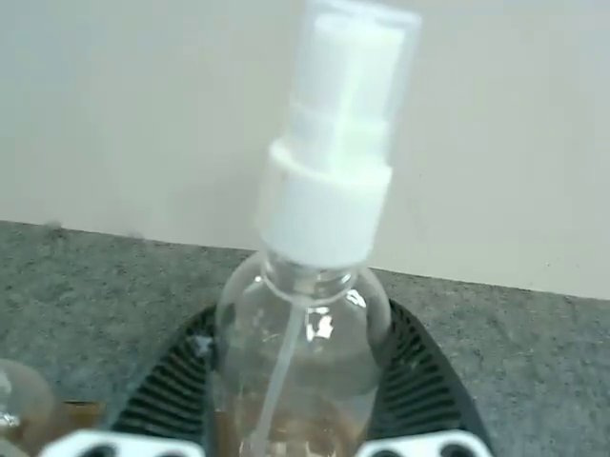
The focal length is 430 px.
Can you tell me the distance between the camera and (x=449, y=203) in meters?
0.270

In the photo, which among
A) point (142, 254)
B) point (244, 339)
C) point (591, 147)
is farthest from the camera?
point (142, 254)

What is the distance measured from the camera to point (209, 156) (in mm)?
279

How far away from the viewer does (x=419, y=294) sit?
282 mm

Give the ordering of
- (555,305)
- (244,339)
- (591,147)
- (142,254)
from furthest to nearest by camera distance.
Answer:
(142,254) → (555,305) → (591,147) → (244,339)

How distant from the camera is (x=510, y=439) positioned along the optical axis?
0.671 feet

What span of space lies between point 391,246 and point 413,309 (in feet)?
0.154

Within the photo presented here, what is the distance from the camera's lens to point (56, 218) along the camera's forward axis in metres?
0.325

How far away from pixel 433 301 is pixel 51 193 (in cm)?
28.0

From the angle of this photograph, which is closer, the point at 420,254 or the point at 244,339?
the point at 244,339

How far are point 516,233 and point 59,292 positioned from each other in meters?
0.290

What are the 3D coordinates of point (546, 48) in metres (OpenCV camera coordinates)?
(0.114, -0.089, 0.213)

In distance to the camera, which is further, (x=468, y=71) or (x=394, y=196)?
(x=394, y=196)

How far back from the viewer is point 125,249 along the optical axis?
307 mm

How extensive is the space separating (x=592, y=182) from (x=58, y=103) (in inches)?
12.98

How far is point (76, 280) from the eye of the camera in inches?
11.01

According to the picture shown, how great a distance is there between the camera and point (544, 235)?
0.892ft

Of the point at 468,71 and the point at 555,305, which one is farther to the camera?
the point at 555,305

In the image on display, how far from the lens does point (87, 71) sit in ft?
0.857

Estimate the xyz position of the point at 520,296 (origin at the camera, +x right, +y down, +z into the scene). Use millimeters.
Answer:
(136, 45, 286)

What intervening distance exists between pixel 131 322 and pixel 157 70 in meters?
0.149

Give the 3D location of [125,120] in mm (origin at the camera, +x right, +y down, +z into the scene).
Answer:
(-121, -69, 274)

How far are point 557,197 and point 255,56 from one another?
194 millimetres
